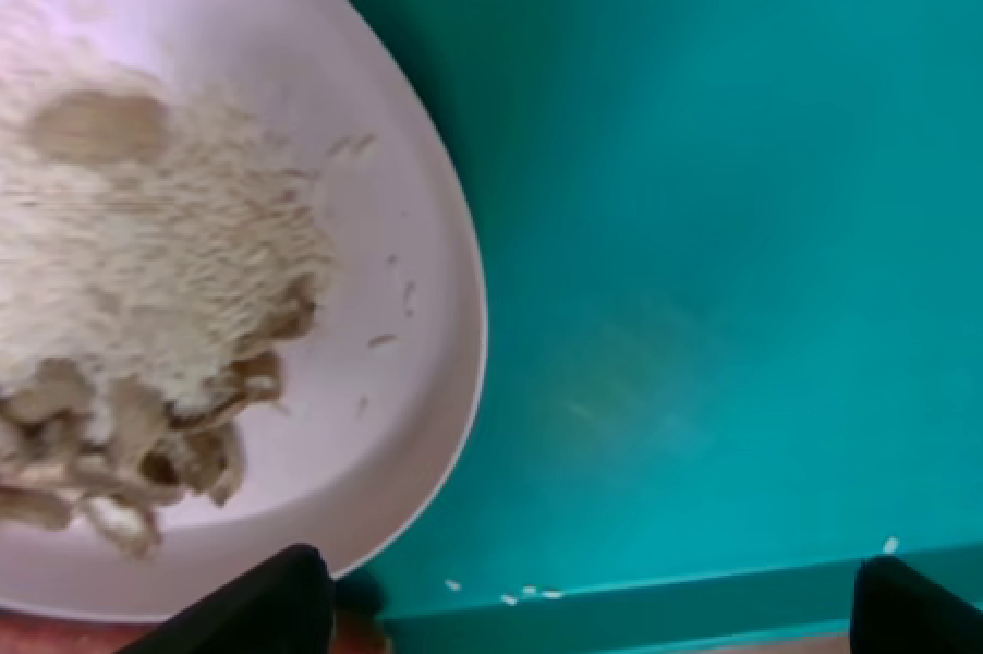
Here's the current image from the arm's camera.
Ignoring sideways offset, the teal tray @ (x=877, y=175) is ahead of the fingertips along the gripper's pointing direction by 3.8 in.
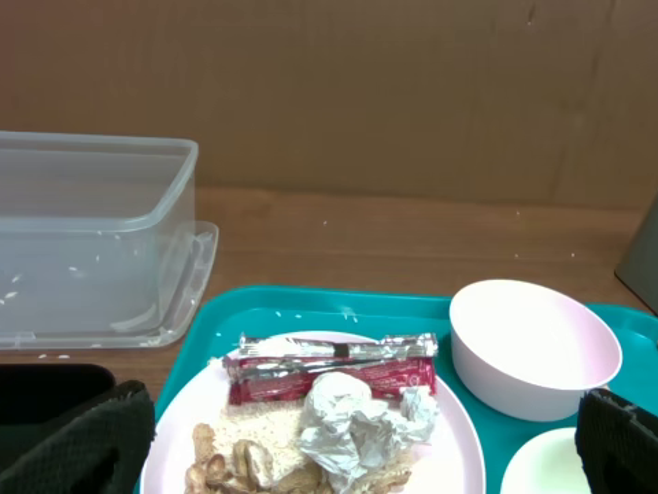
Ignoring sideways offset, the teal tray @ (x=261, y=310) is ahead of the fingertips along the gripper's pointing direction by 9.6 in.
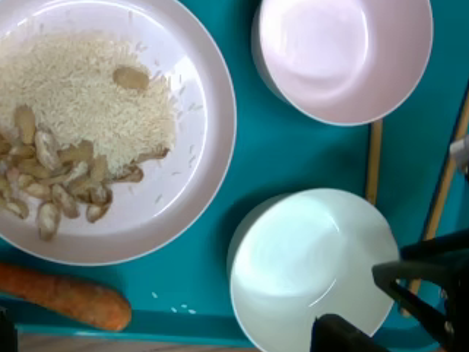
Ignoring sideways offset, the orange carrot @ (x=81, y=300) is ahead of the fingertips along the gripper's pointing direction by 6.4 in.
